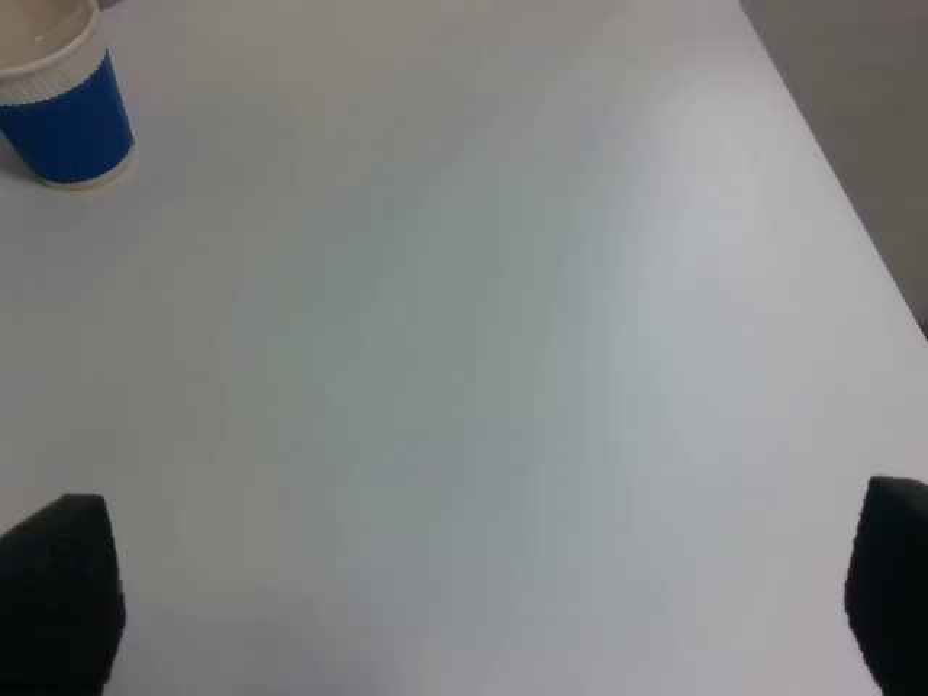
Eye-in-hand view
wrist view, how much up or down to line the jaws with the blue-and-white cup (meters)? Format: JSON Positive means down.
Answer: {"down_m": -0.018}
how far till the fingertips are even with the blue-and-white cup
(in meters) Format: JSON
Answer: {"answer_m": 0.345}
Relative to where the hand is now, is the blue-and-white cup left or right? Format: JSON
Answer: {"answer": "left"}
